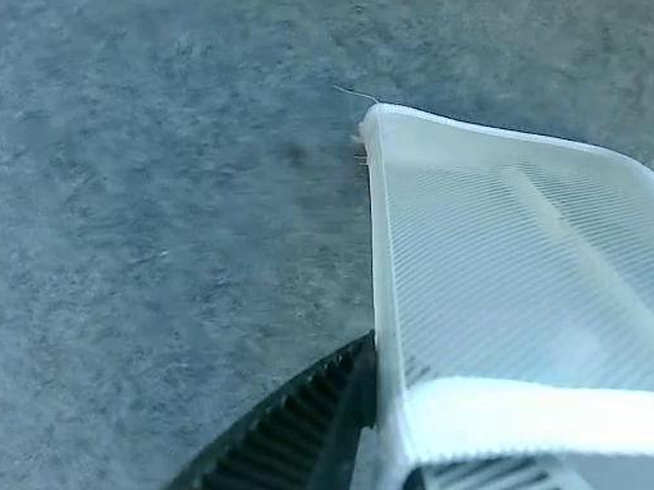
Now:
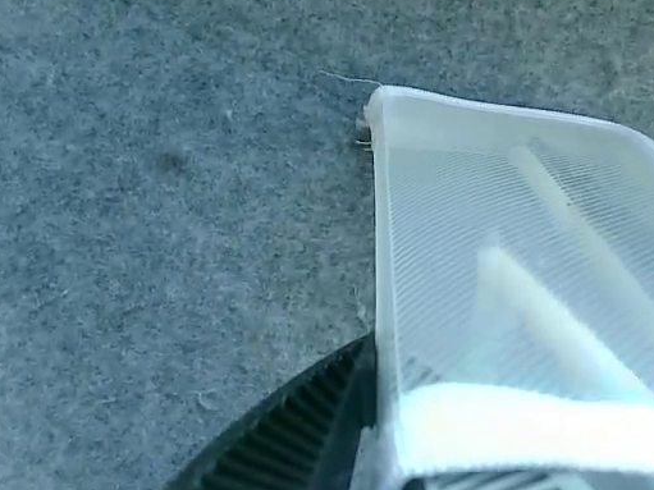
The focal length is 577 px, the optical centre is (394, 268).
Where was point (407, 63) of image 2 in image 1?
[529, 108]
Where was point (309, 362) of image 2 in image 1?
hidden
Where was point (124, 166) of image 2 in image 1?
[244, 148]
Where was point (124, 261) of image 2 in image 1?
[225, 236]
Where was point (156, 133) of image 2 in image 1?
[280, 123]
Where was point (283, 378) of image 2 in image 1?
hidden
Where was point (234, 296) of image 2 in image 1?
[321, 292]
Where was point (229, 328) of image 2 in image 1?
[310, 321]
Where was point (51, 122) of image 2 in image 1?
[185, 91]
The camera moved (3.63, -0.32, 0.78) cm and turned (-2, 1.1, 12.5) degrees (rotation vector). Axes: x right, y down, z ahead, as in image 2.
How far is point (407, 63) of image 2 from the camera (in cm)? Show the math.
Same point in image 1: (529, 108)
Lens distortion: small
Without the rotation = (529, 108) rotated by (2, -1.1, -12.5) degrees = (479, 62)
Shift in x = 479 - 407 = 72 px
Pixels from centre = 479 - 394 = 85 px
Depth = (focal length * move right - pixels from centre * move ahead) / shift = (577 * 3.63 - 85 * 0.78) / 72 = (2094.51 - 66.3) / 72 = 2028.21 / 72 = 28.2 cm
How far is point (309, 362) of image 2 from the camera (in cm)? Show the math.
Same point in image 1: hidden, so can't triangulate
Estimated depth: about 26.5 cm
